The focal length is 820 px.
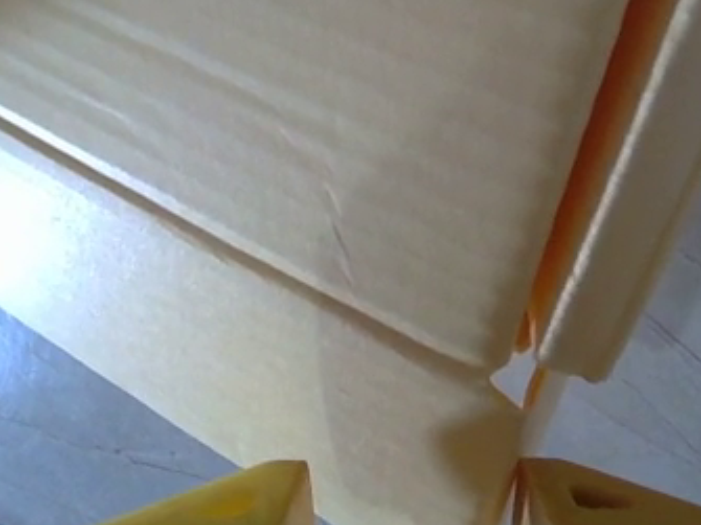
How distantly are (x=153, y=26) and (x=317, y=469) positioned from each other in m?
0.056

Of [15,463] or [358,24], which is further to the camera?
[15,463]

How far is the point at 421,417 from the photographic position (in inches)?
3.55

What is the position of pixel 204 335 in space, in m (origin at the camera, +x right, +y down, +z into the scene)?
(-0.018, 0.009, 0.102)

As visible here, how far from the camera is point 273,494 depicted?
0.083m

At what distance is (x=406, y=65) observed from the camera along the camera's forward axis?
0.072 m

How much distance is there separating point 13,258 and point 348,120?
0.062 metres

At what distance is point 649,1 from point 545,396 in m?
0.043

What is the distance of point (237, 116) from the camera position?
84 millimetres

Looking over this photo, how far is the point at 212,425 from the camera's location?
0.111 m

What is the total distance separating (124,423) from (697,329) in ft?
0.434

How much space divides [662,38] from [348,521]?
0.071m

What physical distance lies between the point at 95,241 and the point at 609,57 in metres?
0.068

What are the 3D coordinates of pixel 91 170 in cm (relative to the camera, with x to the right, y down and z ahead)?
(-3.1, -1.1, 9.9)

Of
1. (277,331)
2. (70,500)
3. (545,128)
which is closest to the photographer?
(545,128)

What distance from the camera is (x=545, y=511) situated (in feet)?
0.252

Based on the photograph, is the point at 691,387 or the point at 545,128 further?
the point at 691,387

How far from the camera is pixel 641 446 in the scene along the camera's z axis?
12.5cm

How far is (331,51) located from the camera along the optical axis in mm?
75

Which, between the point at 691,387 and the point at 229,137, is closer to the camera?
the point at 229,137

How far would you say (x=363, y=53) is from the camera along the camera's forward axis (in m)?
0.074

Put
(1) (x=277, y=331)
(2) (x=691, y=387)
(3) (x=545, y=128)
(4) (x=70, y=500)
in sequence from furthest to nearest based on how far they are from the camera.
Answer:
(4) (x=70, y=500) → (2) (x=691, y=387) → (1) (x=277, y=331) → (3) (x=545, y=128)

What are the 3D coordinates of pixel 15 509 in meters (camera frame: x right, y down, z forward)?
(-0.094, 0.069, 0.242)
